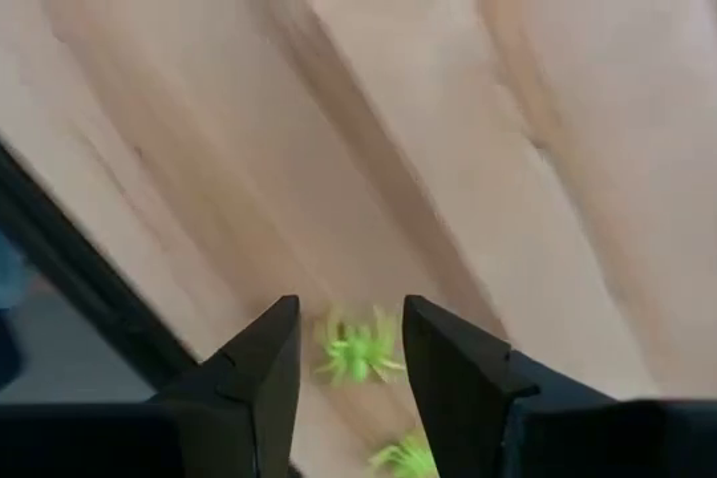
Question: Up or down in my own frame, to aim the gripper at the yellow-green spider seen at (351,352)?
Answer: down

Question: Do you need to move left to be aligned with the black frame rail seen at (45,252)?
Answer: yes

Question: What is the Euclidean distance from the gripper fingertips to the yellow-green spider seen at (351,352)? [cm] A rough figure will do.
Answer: 5

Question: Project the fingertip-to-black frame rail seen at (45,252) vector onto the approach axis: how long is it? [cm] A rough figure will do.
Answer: 3

